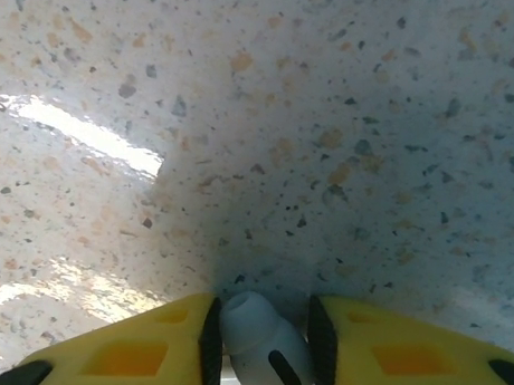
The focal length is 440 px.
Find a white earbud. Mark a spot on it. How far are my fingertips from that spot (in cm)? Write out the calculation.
Where the fingertips would meet: pixel (266, 315), depth ~ 9.3 cm
White earbud: pixel (266, 348), depth ~ 8.2 cm
Ahead = object depth - fingertip depth = 8.2 - 9.3 = -1.1 cm
Right of the fingertips ~ 0.0 cm
Down from the fingertips ~ 0.2 cm
Total distance = sqrt(ahead**2 + right**2 + down**2) = sqrt((-1.1)**2 + 0.0**2 + 0.2**2) = 1.1 cm
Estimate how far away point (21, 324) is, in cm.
10.3
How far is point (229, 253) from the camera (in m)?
0.09
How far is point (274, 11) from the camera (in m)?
0.07
